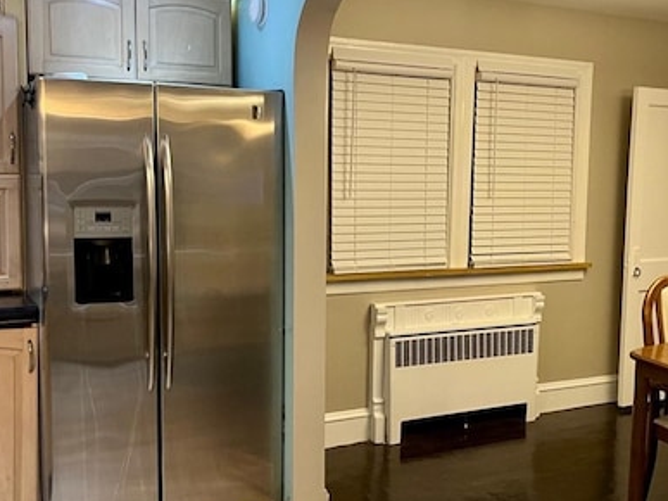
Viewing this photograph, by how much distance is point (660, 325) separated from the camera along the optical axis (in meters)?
3.55

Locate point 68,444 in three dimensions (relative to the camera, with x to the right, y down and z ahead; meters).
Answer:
(-0.96, 0.70, 2.91)

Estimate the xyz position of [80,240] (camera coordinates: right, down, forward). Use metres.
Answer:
(-0.90, -0.03, 2.85)

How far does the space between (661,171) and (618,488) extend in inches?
82.7

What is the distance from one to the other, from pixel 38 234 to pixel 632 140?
3.44 metres

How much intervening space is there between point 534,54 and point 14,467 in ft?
11.2

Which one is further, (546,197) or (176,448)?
(546,197)

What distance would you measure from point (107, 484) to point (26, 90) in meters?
1.53

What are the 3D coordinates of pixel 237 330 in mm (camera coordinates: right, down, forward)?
(-378, 315, 3127)

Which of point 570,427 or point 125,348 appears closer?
point 125,348

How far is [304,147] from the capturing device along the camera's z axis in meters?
3.12

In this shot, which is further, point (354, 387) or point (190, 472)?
point (354, 387)

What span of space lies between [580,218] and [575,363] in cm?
93

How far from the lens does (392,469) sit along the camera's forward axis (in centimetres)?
390

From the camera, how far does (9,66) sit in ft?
10.2

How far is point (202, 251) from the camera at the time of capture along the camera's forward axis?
9.92 ft

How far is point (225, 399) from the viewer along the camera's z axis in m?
3.14

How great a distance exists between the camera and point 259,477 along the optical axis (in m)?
3.24

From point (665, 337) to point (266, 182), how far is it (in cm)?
198

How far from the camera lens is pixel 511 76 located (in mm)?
4431

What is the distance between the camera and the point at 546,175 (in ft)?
15.2
